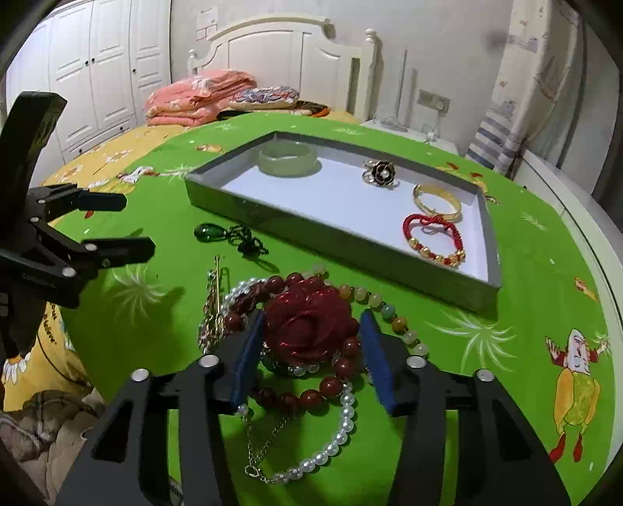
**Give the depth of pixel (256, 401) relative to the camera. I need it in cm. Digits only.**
10.4

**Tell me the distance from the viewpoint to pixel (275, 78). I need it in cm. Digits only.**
124.0

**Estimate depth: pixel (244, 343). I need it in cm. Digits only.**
8.8

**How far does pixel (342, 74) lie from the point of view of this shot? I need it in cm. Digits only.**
106.5

